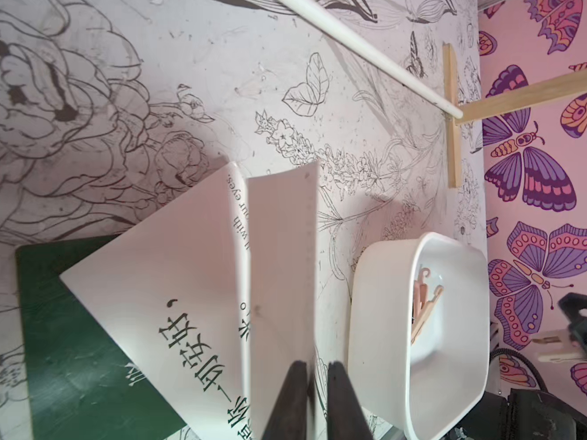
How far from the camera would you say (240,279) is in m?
0.191

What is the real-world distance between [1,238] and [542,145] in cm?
83.2

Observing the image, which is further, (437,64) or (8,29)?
(437,64)

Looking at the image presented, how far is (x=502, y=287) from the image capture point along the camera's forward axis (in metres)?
0.660

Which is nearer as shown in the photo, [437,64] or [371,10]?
[371,10]

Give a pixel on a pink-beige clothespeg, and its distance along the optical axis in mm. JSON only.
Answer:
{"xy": [565, 355], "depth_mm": 229}

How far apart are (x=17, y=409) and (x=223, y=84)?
0.575 ft

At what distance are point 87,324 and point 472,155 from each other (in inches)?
25.90

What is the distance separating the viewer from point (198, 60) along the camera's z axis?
182 millimetres

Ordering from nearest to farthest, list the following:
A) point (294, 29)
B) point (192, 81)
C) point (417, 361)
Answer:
point (192, 81) < point (294, 29) < point (417, 361)

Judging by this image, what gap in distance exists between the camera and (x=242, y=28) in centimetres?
20.3

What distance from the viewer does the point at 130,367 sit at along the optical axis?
6.11 inches

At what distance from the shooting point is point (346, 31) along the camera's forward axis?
25.0cm

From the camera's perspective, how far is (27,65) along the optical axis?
132mm

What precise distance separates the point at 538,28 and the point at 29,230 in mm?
915

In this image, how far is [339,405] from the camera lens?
74 millimetres

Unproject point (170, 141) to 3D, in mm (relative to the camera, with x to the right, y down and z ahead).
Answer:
(-67, -41, 171)

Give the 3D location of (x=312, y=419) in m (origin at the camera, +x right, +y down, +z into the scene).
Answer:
(0.006, 0.056, 0.091)
